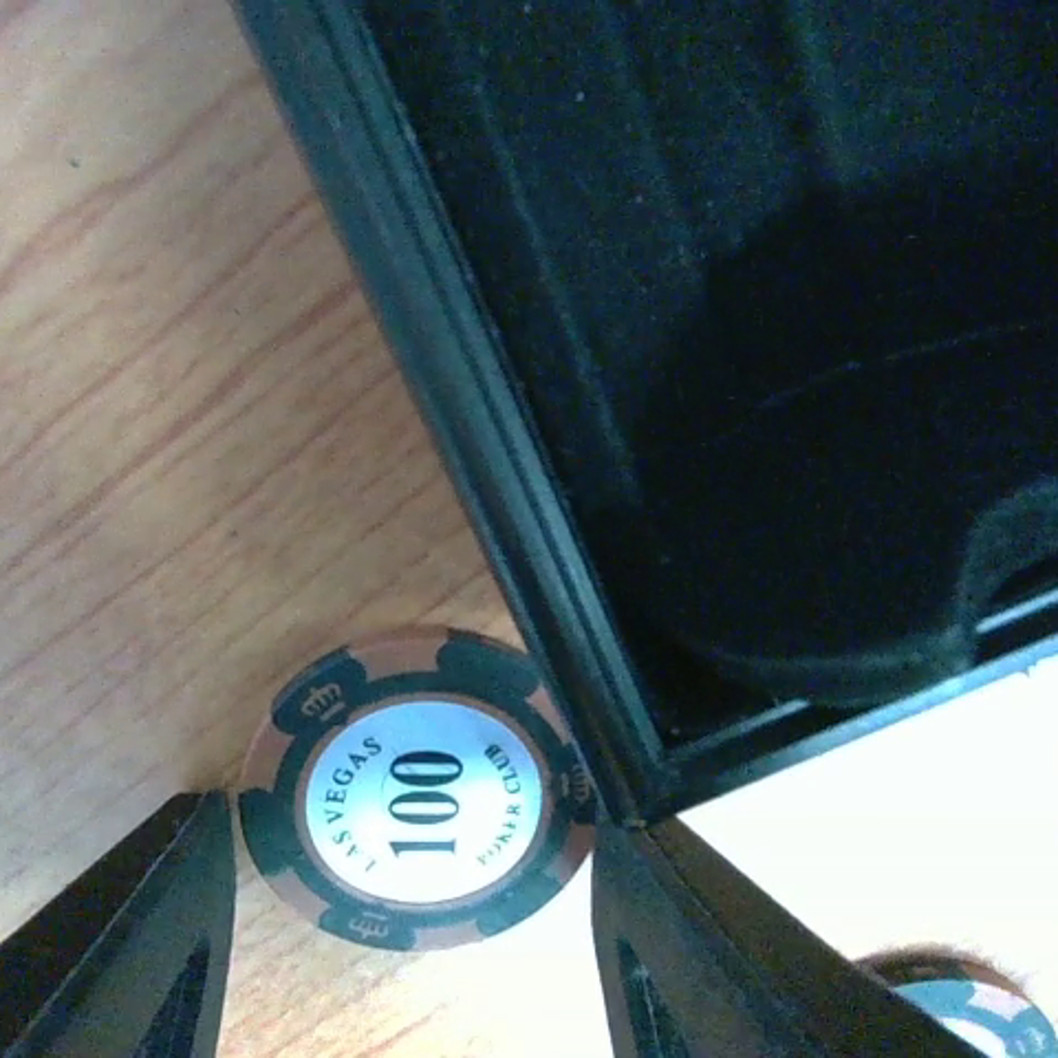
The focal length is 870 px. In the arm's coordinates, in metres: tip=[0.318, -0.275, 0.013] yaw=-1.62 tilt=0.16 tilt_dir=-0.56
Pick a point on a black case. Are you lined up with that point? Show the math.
Black case: at (743, 285)
Where the gripper would land: (417, 844)
Offset right in the picture ≈ 0.027 m
Offset up in the picture ≈ 0.059 m
Picture right, in the arm's axes = (cos(yaw), sin(yaw)) = (cos(-1.62), sin(-1.62)) = (-0.049, -0.999)
Picture up, in the arm's axes = (-sin(yaw), cos(yaw)) = (0.999, -0.049)
Move = offset right × picture right + offset up × picture up = 0.027 × (-0.049, -0.999) + 0.059 × (0.999, -0.049) = (0.058, -0.030) m
Goal = tip + move = (0.318, -0.275) + (0.058, -0.030) = (0.376, -0.305) m
Distance to move = √(0.058² + (-0.030)²) = 0.065 m
Lined up (within 0.02 m)? 0.065 ≥ 0.02, so no
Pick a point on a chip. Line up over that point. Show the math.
Chip: at (415, 803)
Where the gripper would land: (417, 844)
Offset right in the picture ≈ 0.000 m
Offset up in the picture ≈ 0.006 m
Picture right, in the arm's axes = (cos(yaw), sin(yaw)) = (cos(-1.62), sin(-1.62)) = (-0.049, -0.999)
Picture up, in the arm's axes = (-sin(yaw), cos(yaw)) = (0.999, -0.049)
Move = offset right × picture right + offset up × picture up = 0.000 × (-0.049, -0.999) + 0.006 × (0.999, -0.049) = (0.006, 0.000) m
Goal = tip + move = (0.318, -0.275) + (0.006, 0.000) = (0.324, -0.275) m
Distance to move = √(0.006² + 0.000²) = 0.006 m
Lined up before the move (within 0.02 m)? 0.006 < 0.02, so yes
